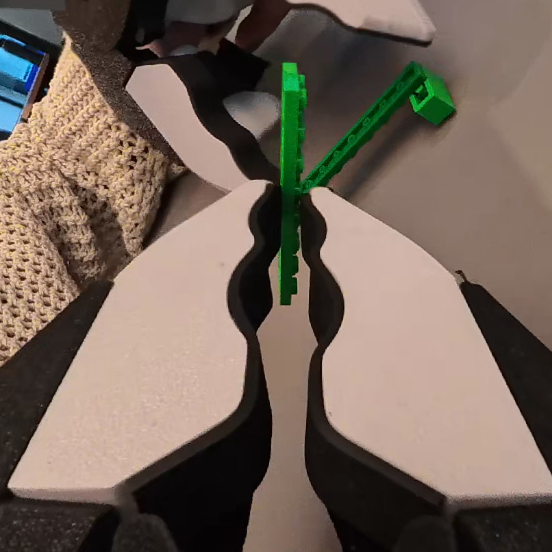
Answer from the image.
* **distance from camera to point x=536, y=299 (mm):** 124
* **depth at point x=399, y=66 (mm):** 195
* **farther from lens, point x=128, y=427 or point x=296, y=379:** point x=296, y=379
* **3D distance between point x=192, y=239 and point x=329, y=447 (mm):** 50
* **point x=329, y=447 camera depth (mm):** 71
* **which nearer point x=442, y=357 vs point x=192, y=239:** point x=442, y=357
